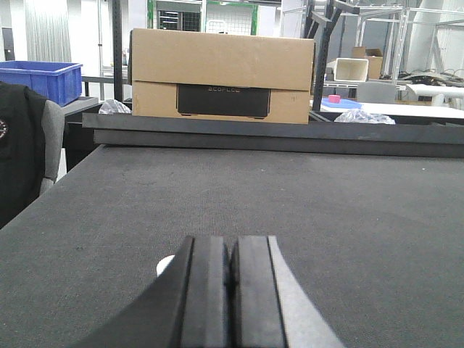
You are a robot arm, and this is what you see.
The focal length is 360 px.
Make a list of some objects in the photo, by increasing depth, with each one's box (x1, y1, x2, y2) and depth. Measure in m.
- white round object: [156, 255, 175, 276]; 0.371 m
- cardboard box: [131, 29, 314, 123]; 0.908 m
- black jacket: [0, 82, 46, 228]; 1.048 m
- gray chair: [40, 100, 65, 194]; 1.080 m
- clear plastic bag: [99, 99, 132, 114]; 1.145 m
- clear plastic bag: [334, 109, 395, 125]; 1.376 m
- blue plastic crate: [0, 61, 82, 107]; 1.507 m

